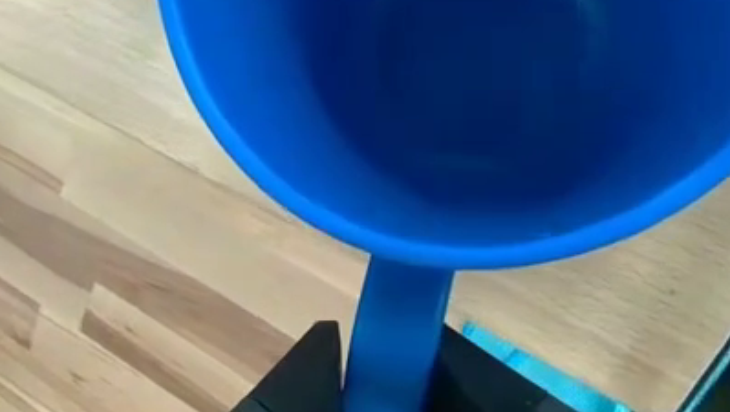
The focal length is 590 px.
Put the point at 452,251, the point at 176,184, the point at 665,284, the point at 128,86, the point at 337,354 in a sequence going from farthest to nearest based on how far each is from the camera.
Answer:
the point at 176,184
the point at 128,86
the point at 665,284
the point at 337,354
the point at 452,251

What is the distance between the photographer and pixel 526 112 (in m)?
0.144

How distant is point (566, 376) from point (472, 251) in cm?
11.9

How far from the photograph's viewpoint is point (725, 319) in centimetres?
15.5

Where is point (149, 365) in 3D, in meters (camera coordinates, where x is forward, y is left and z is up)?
(0.403, 0.152, -0.112)

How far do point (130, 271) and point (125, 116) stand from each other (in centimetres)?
22.0

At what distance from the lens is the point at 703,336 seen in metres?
0.157

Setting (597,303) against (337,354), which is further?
(597,303)

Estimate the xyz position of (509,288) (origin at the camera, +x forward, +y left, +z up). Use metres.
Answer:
(0.172, -0.041, -0.024)

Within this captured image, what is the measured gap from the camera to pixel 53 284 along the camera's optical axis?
422mm

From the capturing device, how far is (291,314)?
36.1 centimetres

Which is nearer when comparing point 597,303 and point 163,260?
point 597,303

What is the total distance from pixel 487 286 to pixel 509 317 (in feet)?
0.036

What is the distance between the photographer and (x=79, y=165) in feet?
1.310

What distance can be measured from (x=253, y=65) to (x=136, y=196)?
1.058 feet

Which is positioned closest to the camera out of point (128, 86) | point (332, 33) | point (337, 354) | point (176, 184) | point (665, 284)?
point (337, 354)

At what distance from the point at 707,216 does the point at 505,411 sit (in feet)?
0.364

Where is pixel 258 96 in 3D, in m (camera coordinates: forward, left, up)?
(0.092, 0.016, 0.017)

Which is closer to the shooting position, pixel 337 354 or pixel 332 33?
pixel 337 354

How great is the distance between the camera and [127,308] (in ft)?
1.321

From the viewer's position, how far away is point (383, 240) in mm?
70

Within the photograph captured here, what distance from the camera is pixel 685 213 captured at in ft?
0.512
